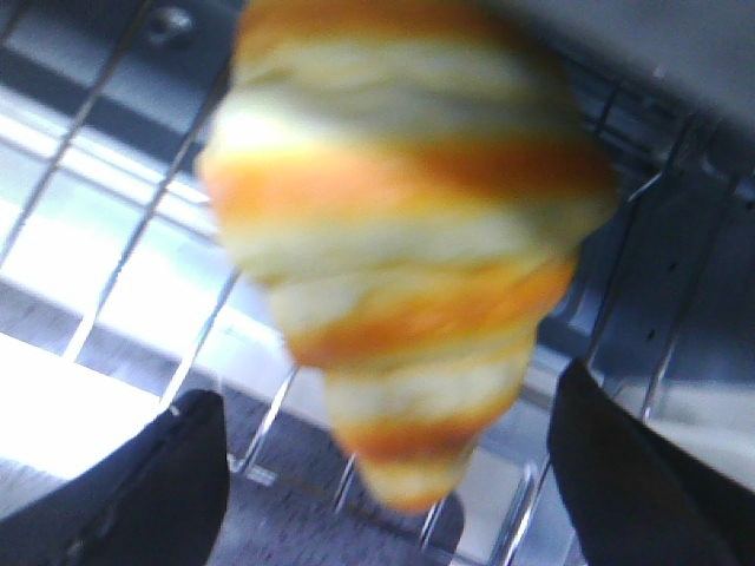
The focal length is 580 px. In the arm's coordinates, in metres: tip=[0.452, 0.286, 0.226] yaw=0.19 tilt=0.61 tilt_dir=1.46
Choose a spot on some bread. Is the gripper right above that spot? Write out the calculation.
Bread: at (407, 261)
Where the gripper would land: (388, 428)
Gap right in the image ≈ -0.002 m
Gap up in the image ≈ 0.028 m
Image right, in the arm's axes = (cos(yaw), sin(yaw)) = (cos(0.19), sin(0.19)) = (0.982, 0.189)
Image up, in the arm's axes = (-sin(yaw), cos(yaw)) = (-0.189, 0.982)
Move = gap right · image right + gap up · image up = -0.002 · (0.982, 0.189) + 0.028 · (-0.189, 0.982) = (-0.007, 0.027) m
New position = tip + move = (0.452, 0.286) + (-0.007, 0.027) = (0.445, 0.313) m
Distance to move = √((-0.007)² + 0.027²) = 0.028 m
Lined up (within 0.02 m)? 0.028 ≥ 0.02, so no
